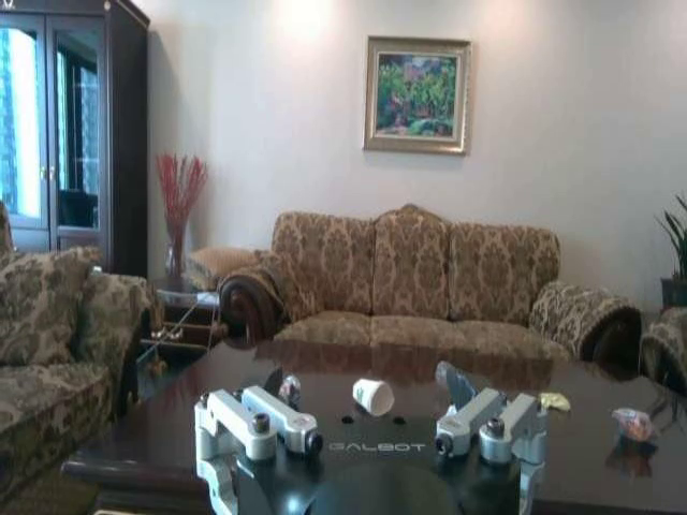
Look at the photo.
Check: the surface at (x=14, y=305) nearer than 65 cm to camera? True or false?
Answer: false
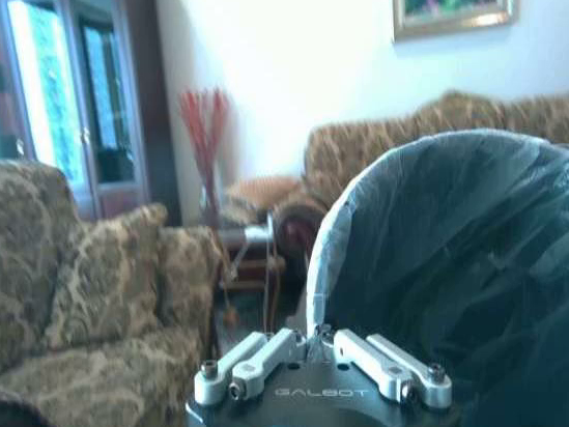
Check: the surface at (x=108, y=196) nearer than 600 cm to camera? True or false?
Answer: true
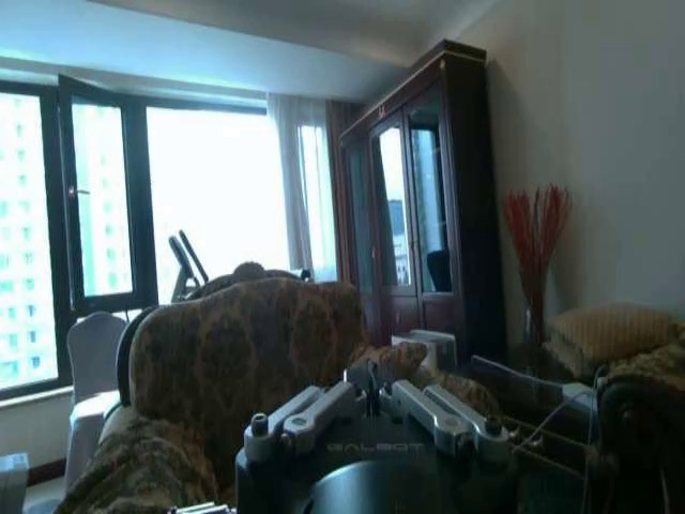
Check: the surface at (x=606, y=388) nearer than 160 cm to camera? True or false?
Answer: true
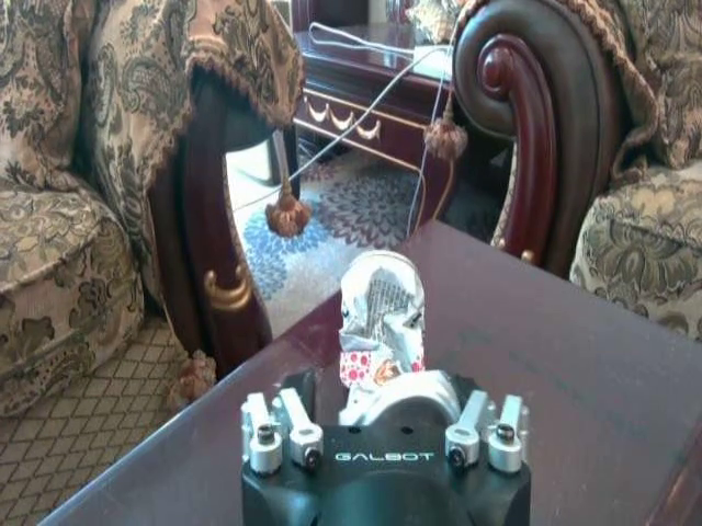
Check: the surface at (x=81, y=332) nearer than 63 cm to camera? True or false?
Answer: true
